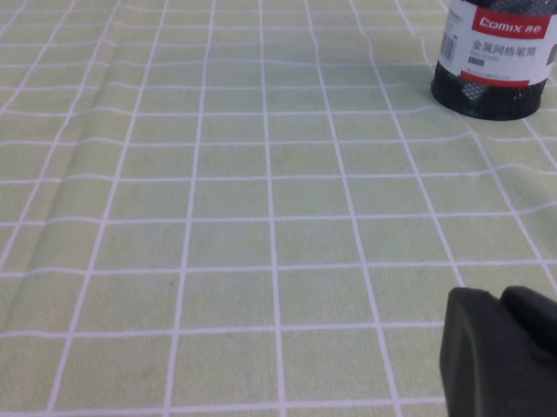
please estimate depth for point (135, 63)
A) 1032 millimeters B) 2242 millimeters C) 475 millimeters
C
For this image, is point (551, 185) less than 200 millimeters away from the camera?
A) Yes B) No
B
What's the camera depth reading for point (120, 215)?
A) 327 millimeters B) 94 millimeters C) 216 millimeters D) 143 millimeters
A
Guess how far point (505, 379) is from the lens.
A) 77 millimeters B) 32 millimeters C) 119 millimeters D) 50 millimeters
A
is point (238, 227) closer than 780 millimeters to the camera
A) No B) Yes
B
